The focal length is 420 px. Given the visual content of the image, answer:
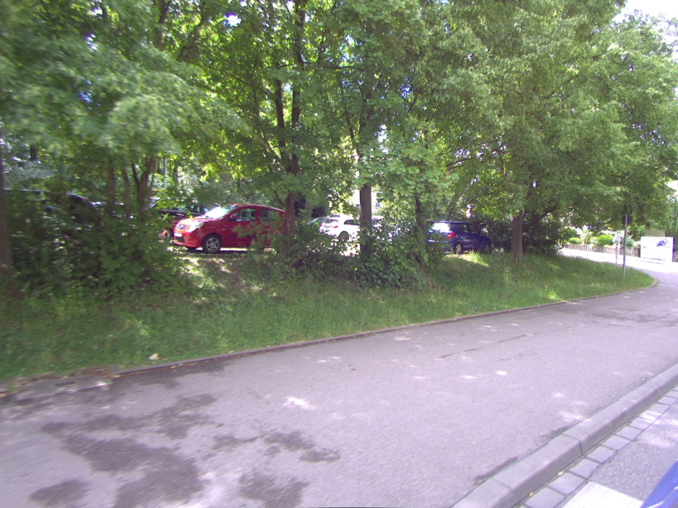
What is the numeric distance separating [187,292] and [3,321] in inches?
109

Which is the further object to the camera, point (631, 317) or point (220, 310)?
point (631, 317)

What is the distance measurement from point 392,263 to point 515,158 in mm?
6089

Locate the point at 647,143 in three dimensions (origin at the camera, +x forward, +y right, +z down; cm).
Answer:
(1210, 915, -315)

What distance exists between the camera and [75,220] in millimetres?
8204

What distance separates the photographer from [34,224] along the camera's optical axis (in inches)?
299

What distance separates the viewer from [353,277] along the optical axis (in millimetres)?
10983

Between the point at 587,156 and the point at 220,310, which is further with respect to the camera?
the point at 587,156

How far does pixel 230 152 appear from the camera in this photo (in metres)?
11.8

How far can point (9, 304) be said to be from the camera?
20.7 ft

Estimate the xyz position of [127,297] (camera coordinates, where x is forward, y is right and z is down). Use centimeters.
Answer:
(706, -347, 70)

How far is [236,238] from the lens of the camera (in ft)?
40.6

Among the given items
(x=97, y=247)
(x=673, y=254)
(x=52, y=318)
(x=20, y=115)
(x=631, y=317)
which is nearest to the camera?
(x=20, y=115)

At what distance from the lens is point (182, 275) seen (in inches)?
344

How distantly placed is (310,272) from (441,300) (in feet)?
9.73

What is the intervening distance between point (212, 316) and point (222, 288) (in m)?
1.95

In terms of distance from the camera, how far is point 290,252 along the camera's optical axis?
10.7m

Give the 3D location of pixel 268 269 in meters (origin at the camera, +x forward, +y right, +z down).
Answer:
(10.07, -1.67, 0.36)

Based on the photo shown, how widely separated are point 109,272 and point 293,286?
347 cm

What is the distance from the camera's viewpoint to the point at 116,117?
3.49 m

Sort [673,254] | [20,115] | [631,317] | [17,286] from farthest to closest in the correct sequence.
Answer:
[673,254], [631,317], [17,286], [20,115]

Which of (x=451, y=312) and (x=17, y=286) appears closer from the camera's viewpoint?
(x=17, y=286)

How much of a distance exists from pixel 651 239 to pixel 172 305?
120 feet
